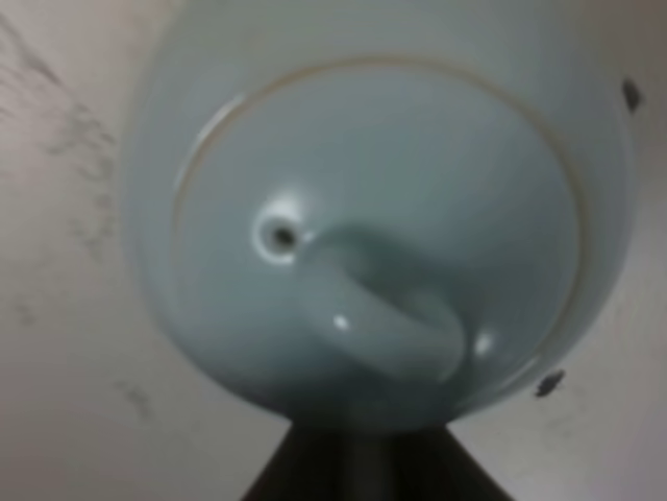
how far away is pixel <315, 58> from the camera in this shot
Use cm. 16.3 cm
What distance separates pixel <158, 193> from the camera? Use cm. 17.1 cm
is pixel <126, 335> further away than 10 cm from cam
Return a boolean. true
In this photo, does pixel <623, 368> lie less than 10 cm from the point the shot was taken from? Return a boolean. false
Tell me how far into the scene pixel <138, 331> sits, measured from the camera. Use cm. 19.1 cm
